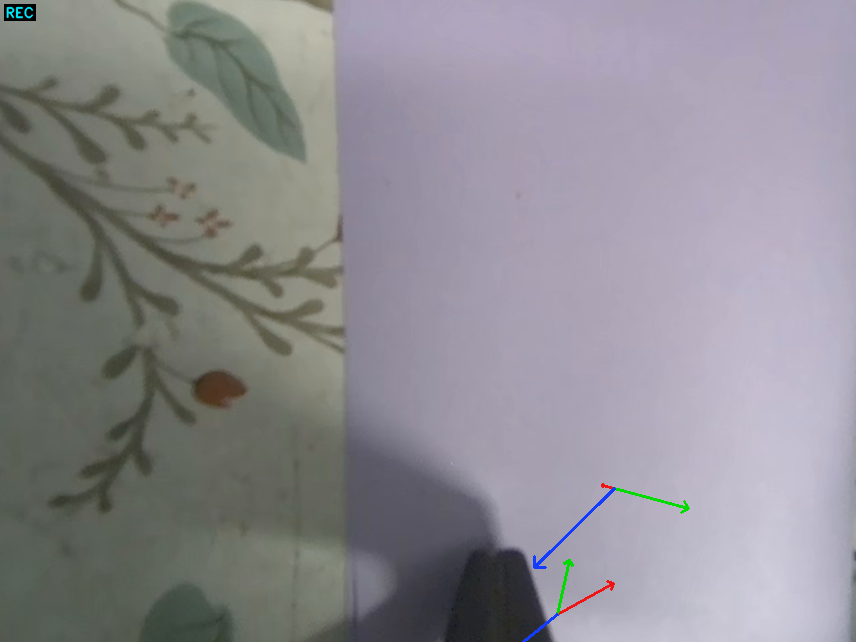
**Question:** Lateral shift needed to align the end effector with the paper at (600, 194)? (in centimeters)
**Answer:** 2.0 centimetres to the right

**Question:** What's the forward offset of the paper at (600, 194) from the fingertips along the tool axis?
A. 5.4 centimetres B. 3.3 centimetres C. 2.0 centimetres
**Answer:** B

